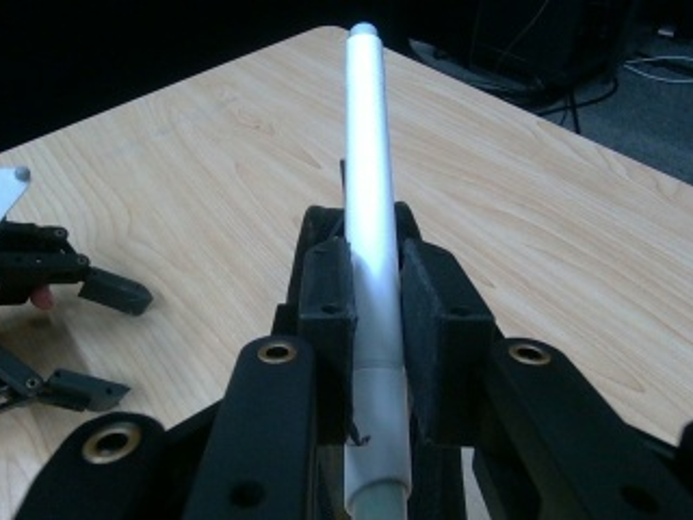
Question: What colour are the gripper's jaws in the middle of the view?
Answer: Black

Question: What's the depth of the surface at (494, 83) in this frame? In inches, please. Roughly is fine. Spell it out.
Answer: Sixty-three inches

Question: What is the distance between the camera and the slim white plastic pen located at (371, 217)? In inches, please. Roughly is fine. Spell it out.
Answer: Four inches

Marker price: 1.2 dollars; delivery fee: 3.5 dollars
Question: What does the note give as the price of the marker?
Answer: The marker's price is 1.2 dollars.

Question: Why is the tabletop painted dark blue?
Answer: It isn't; it's light wood-coloured.

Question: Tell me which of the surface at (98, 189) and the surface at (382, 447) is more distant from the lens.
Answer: The surface at (98, 189)

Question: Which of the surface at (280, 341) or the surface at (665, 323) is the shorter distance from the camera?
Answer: The surface at (280, 341)

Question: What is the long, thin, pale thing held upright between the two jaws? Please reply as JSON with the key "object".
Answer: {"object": "pen or marker"}

